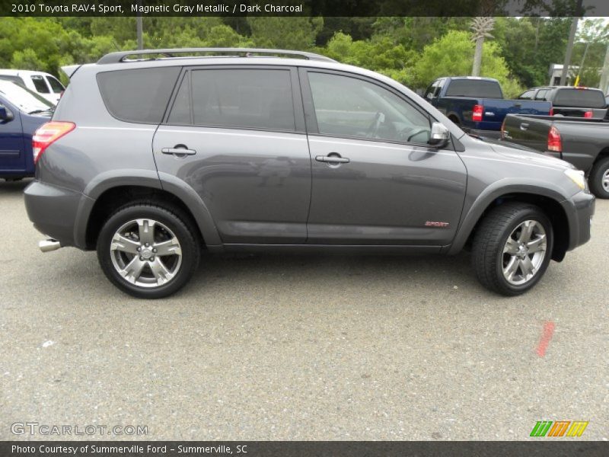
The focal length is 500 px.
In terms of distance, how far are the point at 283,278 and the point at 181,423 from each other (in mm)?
1991

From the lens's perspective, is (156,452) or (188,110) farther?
(188,110)

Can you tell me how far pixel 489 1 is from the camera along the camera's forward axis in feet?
75.8

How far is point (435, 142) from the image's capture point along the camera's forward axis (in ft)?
12.2

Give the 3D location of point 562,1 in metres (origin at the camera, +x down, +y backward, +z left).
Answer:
(-12.69, -27.77, -14.43)

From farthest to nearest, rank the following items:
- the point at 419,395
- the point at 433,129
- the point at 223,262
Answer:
the point at 223,262
the point at 433,129
the point at 419,395

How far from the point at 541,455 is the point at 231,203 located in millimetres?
2486

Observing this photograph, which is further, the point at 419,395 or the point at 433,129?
the point at 433,129

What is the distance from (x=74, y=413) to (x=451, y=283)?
3035 mm

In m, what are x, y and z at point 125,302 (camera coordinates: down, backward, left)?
(0.57, -3.84, 1.38)

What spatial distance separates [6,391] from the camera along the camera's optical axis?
271 centimetres

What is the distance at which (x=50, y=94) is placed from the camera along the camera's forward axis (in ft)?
41.3

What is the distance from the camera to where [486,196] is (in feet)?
12.4

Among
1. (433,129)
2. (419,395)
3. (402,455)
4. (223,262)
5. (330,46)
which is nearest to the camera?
(402,455)

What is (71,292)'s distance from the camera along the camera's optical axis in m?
3.99

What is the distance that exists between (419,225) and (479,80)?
1055 cm

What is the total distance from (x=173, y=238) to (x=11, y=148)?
14.5 ft

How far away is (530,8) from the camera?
84.7 feet

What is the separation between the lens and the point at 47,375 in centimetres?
288

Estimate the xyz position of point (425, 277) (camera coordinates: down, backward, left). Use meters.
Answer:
(0.44, -4.43, -1.07)

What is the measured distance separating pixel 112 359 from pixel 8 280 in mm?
1785

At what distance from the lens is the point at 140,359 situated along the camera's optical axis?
10.0 ft

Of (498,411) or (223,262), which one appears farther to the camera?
(223,262)
